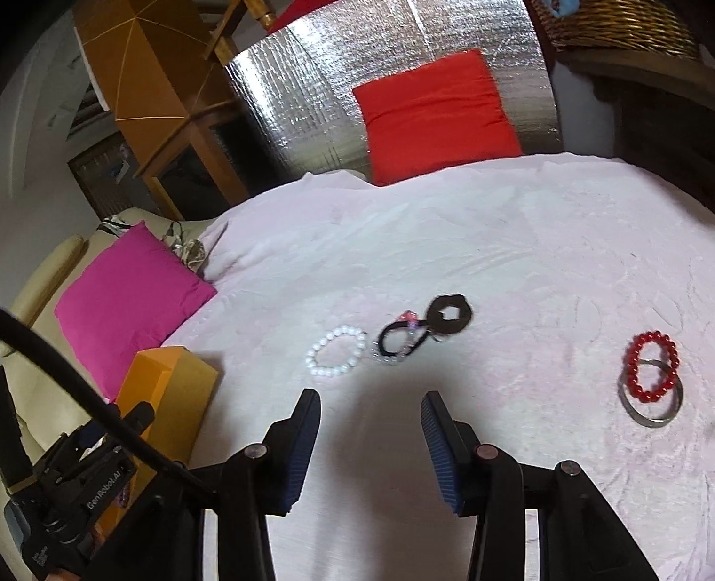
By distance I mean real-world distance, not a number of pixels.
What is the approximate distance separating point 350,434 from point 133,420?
0.17 meters

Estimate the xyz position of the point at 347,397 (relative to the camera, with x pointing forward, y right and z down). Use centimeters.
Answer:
(23.8, -0.9, 9.2)

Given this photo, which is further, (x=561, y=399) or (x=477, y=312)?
(x=477, y=312)

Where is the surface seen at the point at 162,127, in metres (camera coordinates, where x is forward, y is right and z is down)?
(0.730, -0.687, -0.597)

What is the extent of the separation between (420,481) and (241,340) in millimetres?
310

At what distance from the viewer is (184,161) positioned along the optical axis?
0.83 meters

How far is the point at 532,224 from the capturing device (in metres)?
0.31

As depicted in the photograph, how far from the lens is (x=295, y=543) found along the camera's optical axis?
0.15m

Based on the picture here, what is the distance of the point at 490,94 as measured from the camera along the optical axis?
577 mm

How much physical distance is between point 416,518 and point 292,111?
1088mm

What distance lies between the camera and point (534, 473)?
6.2 centimetres

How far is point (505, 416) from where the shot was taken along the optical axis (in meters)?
0.17

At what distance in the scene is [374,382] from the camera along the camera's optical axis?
0.24m

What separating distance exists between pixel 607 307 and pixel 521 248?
0.12 metres

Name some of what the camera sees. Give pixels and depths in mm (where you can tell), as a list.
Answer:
- silver bangle [650, 403]
- white bead bracelet [336, 353]
- pale pink bedspread [527, 252]: 274 mm

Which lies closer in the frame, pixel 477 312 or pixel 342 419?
pixel 342 419

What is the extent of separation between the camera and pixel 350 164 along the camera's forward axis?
974 millimetres

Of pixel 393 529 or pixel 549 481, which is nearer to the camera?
pixel 549 481
